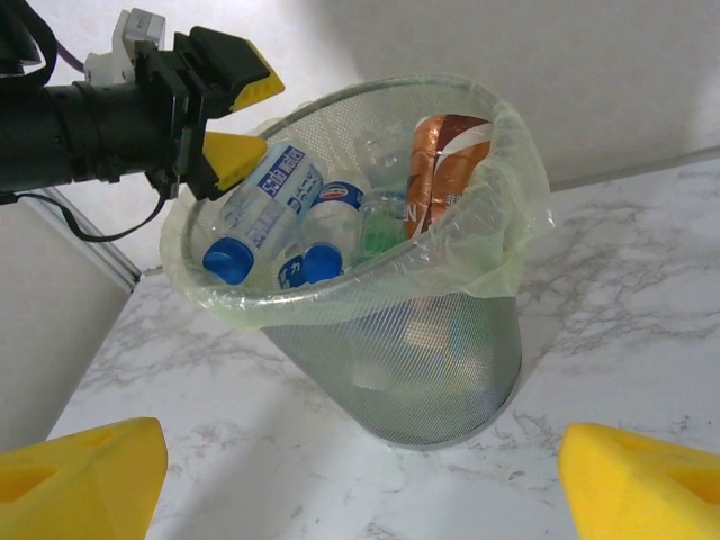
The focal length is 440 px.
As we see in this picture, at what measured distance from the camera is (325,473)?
0.476m

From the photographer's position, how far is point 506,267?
1.007 ft

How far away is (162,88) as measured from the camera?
27.3 cm

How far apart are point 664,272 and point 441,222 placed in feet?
1.253

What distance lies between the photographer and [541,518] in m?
0.377

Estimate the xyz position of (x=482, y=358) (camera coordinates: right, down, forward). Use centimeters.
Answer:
(10.2, 7.0, 36.8)

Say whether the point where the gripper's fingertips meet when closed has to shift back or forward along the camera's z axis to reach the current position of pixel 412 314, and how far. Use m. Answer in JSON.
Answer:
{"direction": "forward", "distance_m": 0.197}

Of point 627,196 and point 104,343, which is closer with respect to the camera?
point 627,196

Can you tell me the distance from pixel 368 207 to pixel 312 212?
0.159 feet

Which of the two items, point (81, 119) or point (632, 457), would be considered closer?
point (632, 457)

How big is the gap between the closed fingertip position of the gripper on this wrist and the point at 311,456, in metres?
0.440

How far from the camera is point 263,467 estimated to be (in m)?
0.507

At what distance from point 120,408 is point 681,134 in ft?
2.903

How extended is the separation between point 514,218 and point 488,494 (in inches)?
10.85

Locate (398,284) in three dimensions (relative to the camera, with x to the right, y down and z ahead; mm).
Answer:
(21, 6, 245)

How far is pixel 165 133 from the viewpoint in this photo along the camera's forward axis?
28.9 centimetres

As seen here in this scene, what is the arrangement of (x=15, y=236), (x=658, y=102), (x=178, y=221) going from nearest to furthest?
(x=178, y=221), (x=658, y=102), (x=15, y=236)

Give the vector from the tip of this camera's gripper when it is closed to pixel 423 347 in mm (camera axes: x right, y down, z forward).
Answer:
(45, 17, 226)

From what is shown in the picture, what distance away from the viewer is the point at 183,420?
60.1 cm

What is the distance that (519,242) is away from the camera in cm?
28.7

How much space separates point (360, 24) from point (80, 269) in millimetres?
706

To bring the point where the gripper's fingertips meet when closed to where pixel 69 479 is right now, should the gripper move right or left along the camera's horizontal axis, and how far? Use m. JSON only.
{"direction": "left", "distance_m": 0.044}

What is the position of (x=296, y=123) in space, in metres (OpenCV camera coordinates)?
(-0.062, -0.148, 0.434)

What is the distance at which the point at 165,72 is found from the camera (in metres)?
0.272

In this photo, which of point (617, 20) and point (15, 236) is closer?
point (617, 20)

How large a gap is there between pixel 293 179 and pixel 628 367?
370mm

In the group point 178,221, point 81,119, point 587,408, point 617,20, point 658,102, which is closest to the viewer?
point 81,119
